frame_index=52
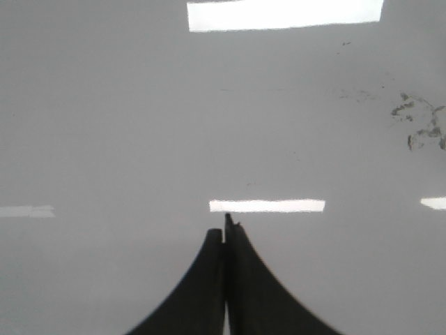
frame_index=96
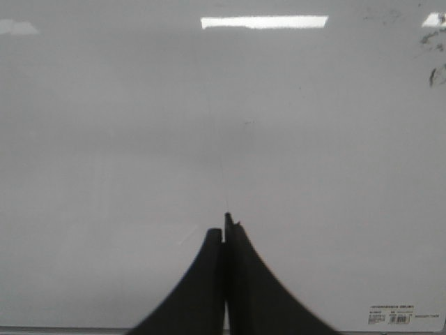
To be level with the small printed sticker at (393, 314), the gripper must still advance eight inches.
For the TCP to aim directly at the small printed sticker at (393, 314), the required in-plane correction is seven inches to the right and nine inches down.
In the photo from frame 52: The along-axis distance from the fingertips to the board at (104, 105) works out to ten inches.
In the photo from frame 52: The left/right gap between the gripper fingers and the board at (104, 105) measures five inches to the left.
